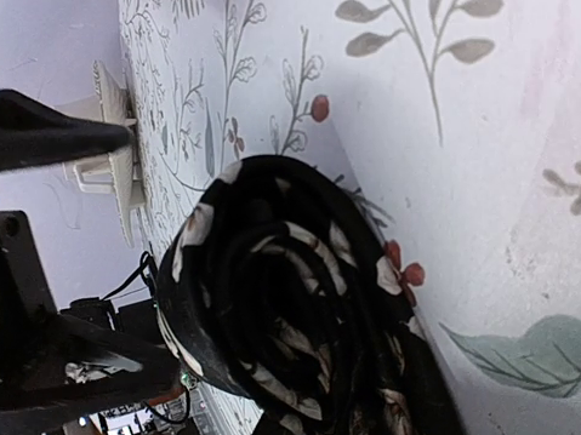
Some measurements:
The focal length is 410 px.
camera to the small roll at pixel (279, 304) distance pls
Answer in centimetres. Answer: 8.5 centimetres
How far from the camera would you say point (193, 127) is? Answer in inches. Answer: 7.5 inches
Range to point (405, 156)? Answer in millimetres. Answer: 66 millimetres
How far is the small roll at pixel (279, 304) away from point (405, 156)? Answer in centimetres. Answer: 4.0 centimetres
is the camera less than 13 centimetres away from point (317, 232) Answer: yes
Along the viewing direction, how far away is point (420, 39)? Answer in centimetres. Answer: 5.6 centimetres
